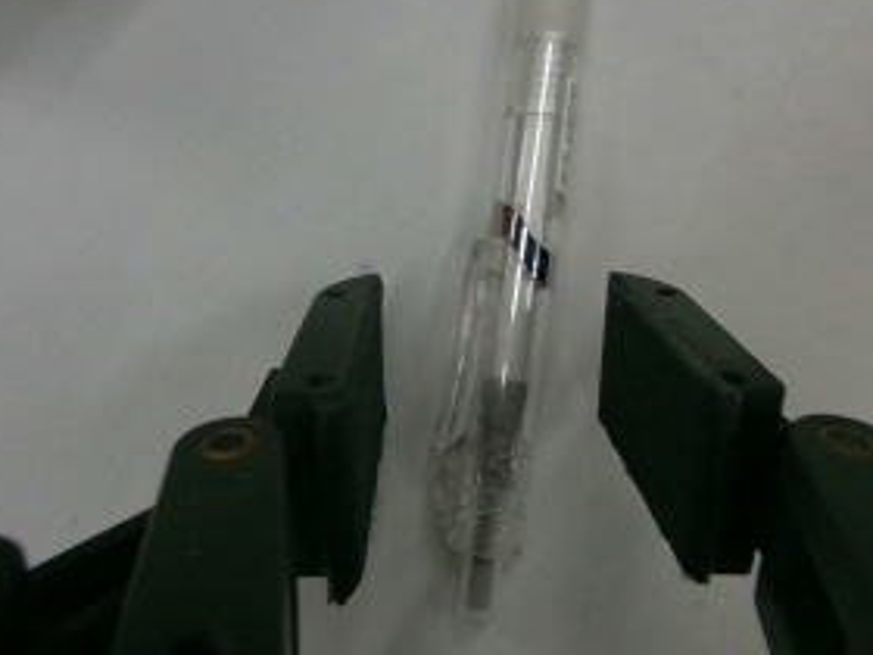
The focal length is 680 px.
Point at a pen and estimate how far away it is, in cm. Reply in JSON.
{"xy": [487, 416], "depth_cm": 11.2}
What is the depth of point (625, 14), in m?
0.13
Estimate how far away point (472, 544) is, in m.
0.11
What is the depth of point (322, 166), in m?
0.12
